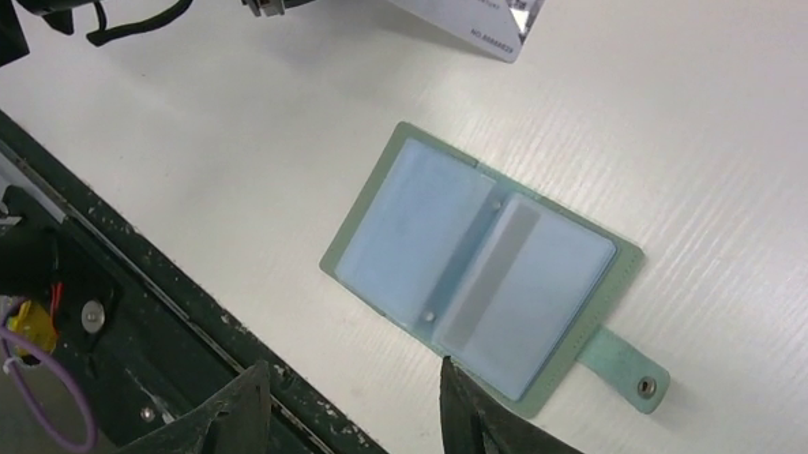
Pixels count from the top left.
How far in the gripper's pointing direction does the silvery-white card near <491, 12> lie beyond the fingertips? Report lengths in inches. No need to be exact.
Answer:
9 inches.
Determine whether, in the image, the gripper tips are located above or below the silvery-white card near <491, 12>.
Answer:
Below.
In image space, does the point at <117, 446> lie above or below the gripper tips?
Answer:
Below.
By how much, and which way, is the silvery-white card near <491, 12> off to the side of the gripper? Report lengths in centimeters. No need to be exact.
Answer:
Right by 7 centimeters.
